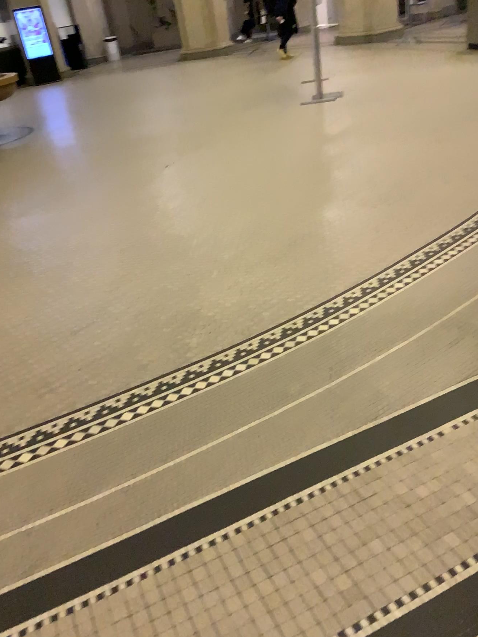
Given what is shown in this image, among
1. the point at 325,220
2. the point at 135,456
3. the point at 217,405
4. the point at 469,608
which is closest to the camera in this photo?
the point at 469,608

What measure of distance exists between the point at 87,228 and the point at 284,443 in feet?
9.25

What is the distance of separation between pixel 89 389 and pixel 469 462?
147 centimetres

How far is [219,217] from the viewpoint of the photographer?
3.97m

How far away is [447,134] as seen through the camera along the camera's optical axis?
4937mm

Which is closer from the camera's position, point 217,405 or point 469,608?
point 469,608

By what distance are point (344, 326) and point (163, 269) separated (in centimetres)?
128

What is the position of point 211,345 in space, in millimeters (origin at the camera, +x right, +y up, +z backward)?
(-119, -119, -2519)

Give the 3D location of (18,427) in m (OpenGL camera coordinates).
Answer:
(-0.84, -0.42, -2.21)

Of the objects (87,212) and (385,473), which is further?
(87,212)

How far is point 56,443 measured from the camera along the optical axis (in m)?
2.09

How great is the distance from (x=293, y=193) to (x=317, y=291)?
158cm

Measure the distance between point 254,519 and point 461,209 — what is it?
2548 mm

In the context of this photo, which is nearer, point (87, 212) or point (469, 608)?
point (469, 608)

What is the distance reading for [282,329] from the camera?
8.36 feet

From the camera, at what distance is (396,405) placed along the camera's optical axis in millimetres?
1996

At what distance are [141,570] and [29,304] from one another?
2022mm

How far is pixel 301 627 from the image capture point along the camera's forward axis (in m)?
1.34

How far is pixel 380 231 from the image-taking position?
336cm

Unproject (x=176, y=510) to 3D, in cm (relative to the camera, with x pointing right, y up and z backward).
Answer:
(-19, -57, -172)

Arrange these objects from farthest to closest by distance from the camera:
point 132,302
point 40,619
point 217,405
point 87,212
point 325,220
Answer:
point 87,212
point 325,220
point 132,302
point 217,405
point 40,619

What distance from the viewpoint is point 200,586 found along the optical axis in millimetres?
1482

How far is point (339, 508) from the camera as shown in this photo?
1.64 m
